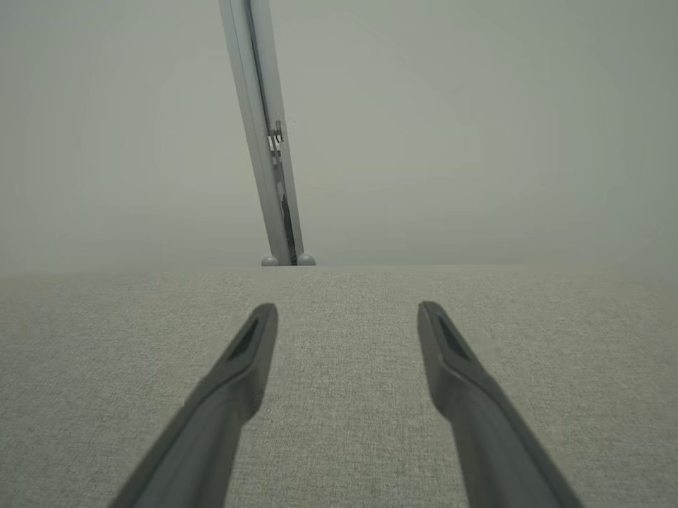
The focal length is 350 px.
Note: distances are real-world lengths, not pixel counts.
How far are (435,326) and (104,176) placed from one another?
0.830 meters

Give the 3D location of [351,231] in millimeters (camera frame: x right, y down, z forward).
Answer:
(24, -45, 715)

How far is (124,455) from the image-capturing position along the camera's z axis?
205 mm

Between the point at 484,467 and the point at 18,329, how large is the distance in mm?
454

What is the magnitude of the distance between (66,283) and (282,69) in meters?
0.458

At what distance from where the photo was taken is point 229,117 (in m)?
0.639

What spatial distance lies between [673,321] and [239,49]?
2.210 feet

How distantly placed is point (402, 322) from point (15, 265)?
41.36 inches

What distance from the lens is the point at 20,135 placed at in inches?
27.71

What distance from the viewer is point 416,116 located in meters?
0.598

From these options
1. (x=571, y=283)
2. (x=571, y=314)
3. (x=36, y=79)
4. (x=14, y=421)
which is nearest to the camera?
(x=14, y=421)

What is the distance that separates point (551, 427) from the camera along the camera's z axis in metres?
0.205

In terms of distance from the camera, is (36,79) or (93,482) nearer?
(93,482)

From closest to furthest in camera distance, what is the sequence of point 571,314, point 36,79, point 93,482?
point 93,482 → point 571,314 → point 36,79

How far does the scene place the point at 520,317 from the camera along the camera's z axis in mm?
309

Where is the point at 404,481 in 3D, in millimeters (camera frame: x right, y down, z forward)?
(36, 126, 181)

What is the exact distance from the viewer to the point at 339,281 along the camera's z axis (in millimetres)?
397

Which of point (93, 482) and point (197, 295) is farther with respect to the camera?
point (197, 295)

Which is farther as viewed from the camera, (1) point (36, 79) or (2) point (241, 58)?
(1) point (36, 79)

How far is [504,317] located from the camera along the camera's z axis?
310 millimetres

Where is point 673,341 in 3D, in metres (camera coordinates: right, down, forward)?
(0.274, 0.071, 0.270)

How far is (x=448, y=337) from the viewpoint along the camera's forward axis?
9.0 centimetres

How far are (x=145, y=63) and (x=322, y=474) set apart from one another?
69.9 centimetres
